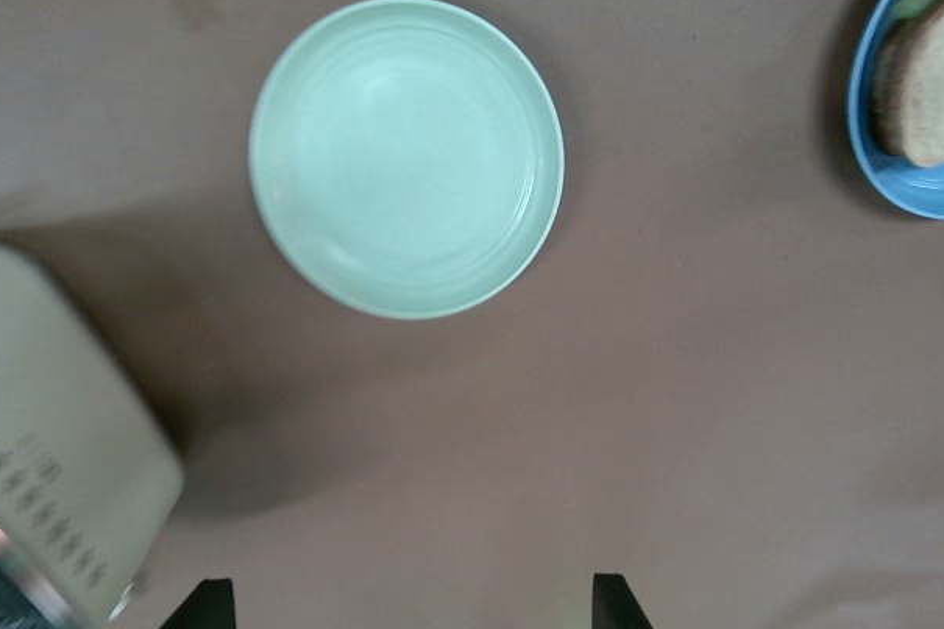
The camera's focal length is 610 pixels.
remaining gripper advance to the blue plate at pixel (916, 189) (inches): 10.3
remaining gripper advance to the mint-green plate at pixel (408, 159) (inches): 9.9
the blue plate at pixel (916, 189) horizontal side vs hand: right
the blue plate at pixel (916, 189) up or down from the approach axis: up
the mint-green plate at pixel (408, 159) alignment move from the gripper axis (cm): left 2.2, up 17.4
